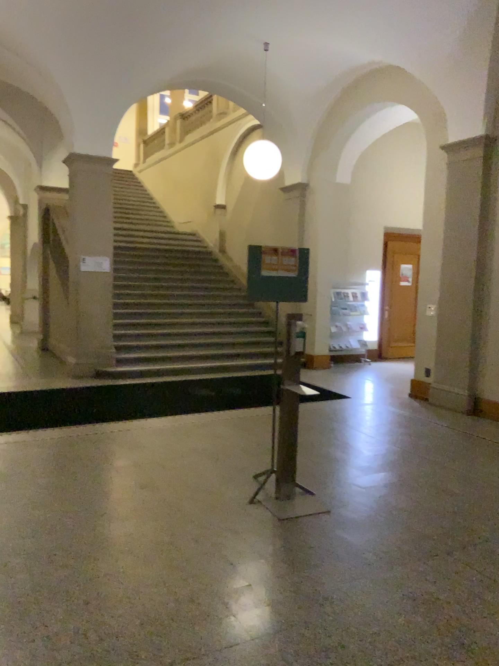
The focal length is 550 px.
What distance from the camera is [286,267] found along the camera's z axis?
4.04 metres

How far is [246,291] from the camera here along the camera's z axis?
4055mm

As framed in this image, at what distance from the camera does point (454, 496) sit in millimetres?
4074

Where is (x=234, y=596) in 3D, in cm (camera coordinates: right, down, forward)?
(-7, 134, 276)

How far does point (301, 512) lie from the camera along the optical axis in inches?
147

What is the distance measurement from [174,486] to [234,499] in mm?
503

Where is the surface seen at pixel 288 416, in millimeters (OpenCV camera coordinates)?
(278, 628, 3850)

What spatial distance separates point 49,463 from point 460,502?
3206 millimetres

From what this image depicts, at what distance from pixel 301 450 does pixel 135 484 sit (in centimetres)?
155

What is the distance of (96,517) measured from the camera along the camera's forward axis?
3564 mm

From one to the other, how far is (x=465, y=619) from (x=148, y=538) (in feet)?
5.78

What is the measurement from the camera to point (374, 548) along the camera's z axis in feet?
10.7

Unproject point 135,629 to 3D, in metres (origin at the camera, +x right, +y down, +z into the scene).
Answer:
(-0.50, 1.35, 2.47)

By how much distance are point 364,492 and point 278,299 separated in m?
1.56

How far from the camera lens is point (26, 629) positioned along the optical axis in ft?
8.03

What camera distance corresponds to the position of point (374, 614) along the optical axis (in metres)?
2.64

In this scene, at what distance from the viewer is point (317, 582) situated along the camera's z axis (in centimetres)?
289
